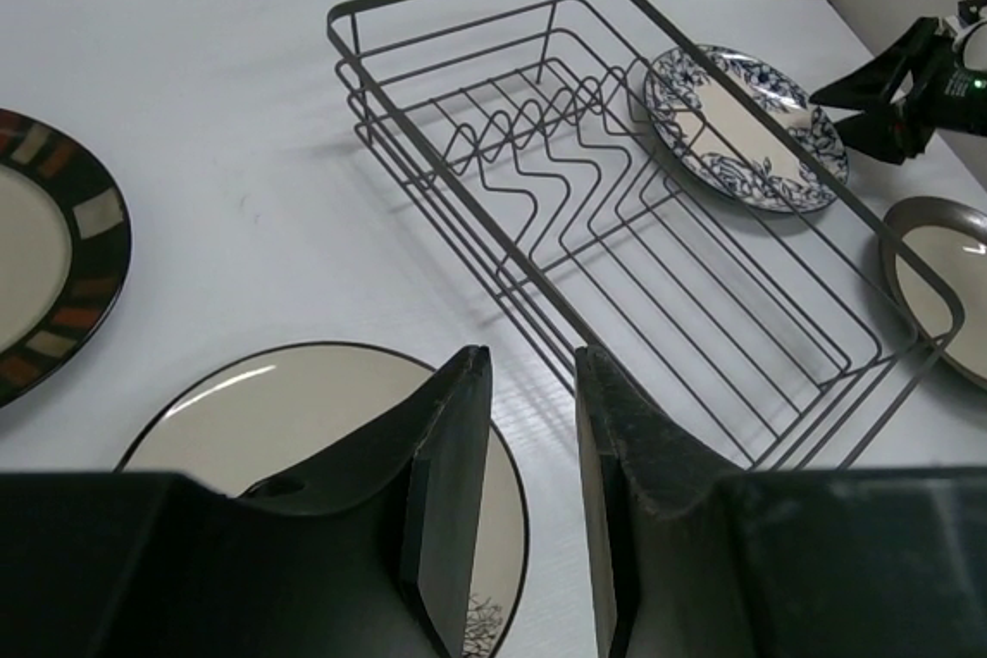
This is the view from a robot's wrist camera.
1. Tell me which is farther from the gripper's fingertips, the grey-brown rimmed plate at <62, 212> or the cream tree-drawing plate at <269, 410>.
The grey-brown rimmed plate.
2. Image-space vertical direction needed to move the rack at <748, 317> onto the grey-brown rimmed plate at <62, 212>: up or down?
Up.
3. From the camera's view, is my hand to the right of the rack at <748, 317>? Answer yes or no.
No.
